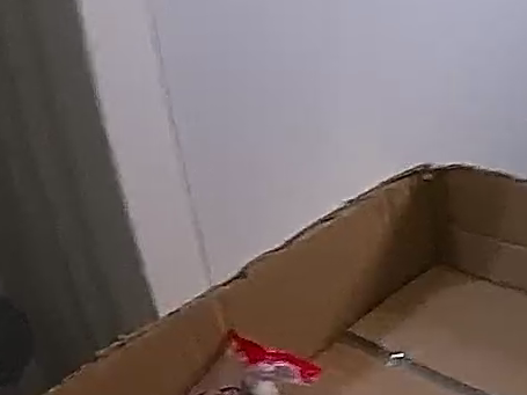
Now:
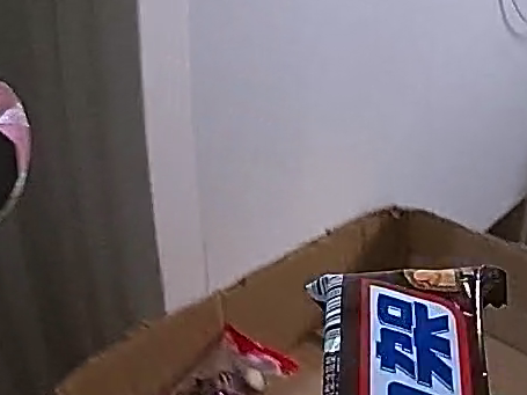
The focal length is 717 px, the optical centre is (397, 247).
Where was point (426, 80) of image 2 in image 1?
[446, 34]
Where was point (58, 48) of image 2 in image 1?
[2, 34]
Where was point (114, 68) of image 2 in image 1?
[56, 37]
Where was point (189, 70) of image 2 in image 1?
[148, 27]
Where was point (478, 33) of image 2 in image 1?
out of view
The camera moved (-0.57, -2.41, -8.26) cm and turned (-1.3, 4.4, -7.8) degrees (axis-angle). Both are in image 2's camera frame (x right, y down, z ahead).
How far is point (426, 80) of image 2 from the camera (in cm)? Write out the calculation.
Same point in image 1: (446, 34)
Lens distortion: too large to triangulate
Estimated depth: about 59.5 cm
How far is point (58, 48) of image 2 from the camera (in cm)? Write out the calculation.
Same point in image 1: (2, 34)
Lens distortion: too large to triangulate
Estimated depth: about 36.7 cm
